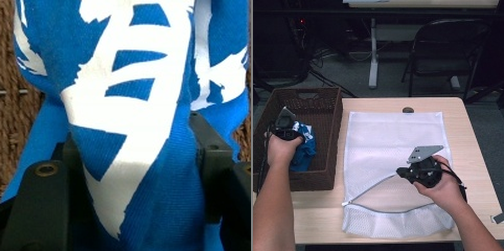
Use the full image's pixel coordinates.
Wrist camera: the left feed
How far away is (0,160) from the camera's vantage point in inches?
5.57

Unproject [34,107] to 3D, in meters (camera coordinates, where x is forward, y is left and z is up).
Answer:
(0.146, 0.050, 0.010)

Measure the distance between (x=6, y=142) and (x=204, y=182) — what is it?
4.24 inches

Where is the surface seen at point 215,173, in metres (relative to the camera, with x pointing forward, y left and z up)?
(0.080, -0.026, -0.014)

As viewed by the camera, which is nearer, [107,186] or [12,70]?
[107,186]

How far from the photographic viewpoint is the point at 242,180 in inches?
2.78

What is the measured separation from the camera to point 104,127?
6.8 centimetres

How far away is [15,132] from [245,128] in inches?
5.20

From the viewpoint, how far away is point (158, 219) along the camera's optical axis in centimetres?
7.3

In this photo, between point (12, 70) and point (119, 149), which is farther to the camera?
point (12, 70)

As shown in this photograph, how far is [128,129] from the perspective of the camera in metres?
0.067

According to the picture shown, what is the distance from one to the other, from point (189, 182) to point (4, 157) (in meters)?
0.106

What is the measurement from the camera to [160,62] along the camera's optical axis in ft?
0.214

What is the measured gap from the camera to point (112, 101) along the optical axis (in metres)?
0.067

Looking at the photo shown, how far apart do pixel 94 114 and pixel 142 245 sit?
0.038 meters

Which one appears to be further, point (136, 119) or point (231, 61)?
point (231, 61)

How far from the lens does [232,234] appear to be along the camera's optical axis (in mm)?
72

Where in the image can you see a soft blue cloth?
[134, 73]
